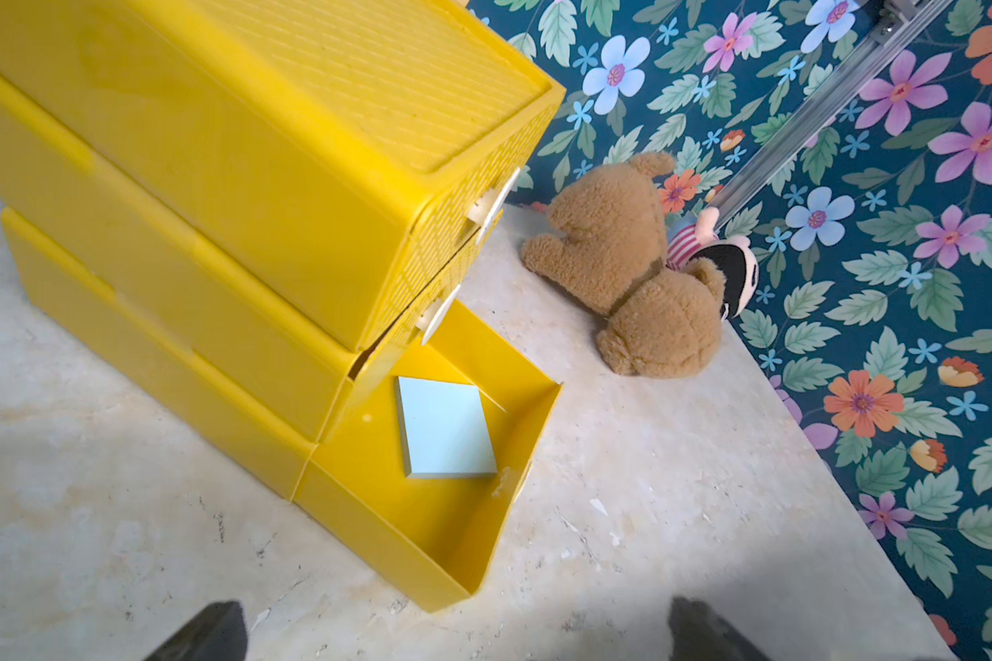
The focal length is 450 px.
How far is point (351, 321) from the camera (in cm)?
17.1
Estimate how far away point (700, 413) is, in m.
0.57
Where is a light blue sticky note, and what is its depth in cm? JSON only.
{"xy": [442, 417], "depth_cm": 36.6}
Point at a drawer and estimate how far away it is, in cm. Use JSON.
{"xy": [231, 75], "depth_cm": 13.9}
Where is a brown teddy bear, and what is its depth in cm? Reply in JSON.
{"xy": [659, 304], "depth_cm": 47.7}
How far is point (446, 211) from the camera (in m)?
0.16
